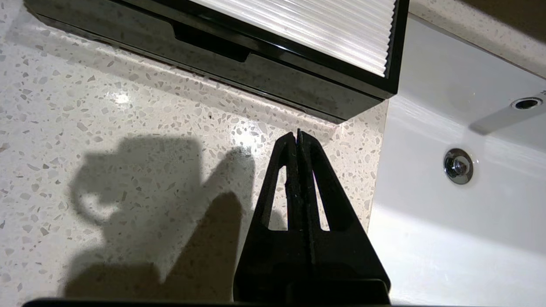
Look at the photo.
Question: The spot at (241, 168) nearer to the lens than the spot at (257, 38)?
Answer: No

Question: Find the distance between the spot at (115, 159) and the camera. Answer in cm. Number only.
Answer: 17.8

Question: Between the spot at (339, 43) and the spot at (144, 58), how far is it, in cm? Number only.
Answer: 12.9

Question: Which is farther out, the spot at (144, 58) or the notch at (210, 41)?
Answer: spot at (144, 58)

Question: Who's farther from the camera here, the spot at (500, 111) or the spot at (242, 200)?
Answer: spot at (500, 111)

